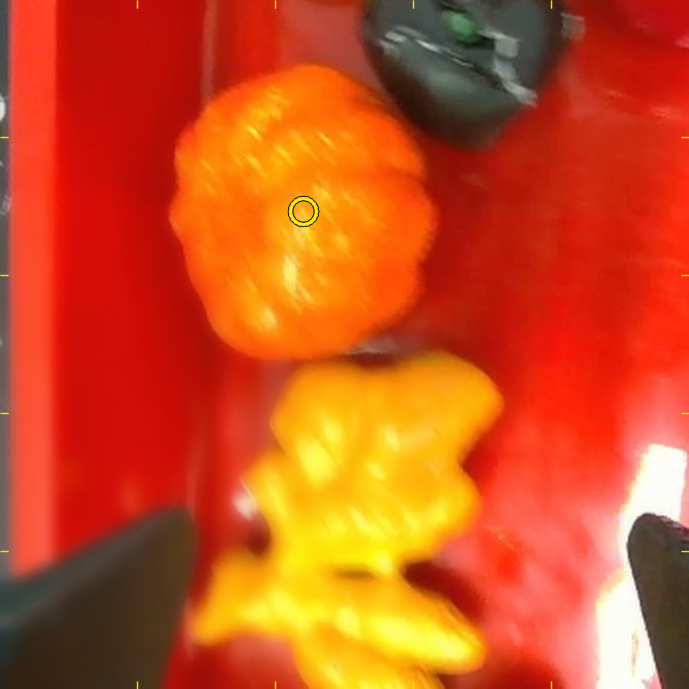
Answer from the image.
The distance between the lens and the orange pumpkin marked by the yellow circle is 0.197 m.
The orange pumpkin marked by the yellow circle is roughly 0.074 m across.
